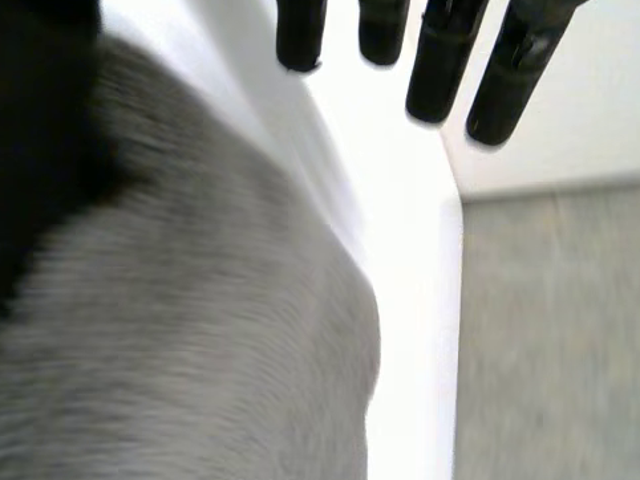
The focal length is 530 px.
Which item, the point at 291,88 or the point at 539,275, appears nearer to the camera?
the point at 291,88

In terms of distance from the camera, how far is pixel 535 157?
0.79 metres

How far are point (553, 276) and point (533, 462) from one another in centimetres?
25.7

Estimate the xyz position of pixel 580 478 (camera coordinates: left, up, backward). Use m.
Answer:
(-0.288, -0.264, -0.595)

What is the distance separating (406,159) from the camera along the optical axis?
22.14 inches

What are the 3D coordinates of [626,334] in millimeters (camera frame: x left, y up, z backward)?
(-378, -118, -669)

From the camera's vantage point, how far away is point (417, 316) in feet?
1.81

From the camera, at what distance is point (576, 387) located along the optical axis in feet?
2.15

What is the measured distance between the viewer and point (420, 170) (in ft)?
2.01

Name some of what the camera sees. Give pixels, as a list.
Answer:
- towel [197, 406]

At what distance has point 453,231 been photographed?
76.9 centimetres

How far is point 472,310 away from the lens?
0.77 meters

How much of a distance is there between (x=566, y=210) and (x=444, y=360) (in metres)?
0.34

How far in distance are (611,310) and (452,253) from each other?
0.687ft

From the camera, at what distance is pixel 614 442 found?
605 mm

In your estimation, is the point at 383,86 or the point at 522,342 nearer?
the point at 383,86

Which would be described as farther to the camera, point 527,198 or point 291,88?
point 527,198

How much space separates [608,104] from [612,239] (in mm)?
188
